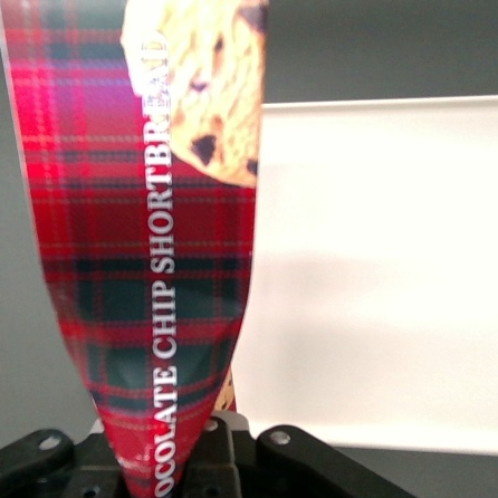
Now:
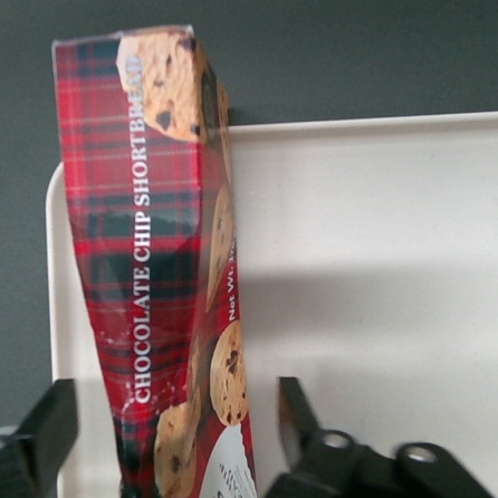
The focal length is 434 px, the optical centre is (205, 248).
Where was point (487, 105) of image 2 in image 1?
[330, 89]
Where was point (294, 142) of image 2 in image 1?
hidden
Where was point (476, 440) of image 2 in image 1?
[319, 287]
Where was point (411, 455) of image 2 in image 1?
on the gripper
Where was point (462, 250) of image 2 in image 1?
[314, 176]
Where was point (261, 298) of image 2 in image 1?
hidden
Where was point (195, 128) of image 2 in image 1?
moved
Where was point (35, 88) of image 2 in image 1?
hidden
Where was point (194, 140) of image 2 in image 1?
moved
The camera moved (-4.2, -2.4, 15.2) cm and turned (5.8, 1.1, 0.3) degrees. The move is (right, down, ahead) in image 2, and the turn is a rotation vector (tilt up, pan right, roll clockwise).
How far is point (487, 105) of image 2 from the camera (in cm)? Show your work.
In image 1: (330, 89)
Lens distortion: small
With the camera's turn undone = (330, 89) rotated by (-5.8, -1.1, -0.3) degrees = (317, 137)
Parallax in x = 317 − 487 = -170 px
Pixels from centre = 317 − 205 = 112 px
Depth = (focal length × move right − pixels from centre × move ahead) ÷ parallax = (434 × (-4.2) − 112 × 15.2) ÷ (-170) = (-1822.8 − 1702.4) ÷ (-170) = -3525.2 ÷ (-170) = 20.7 cm
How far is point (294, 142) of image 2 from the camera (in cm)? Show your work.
In image 1: hidden, so can't triangulate
Depth by eye ≈ 21.6 cm
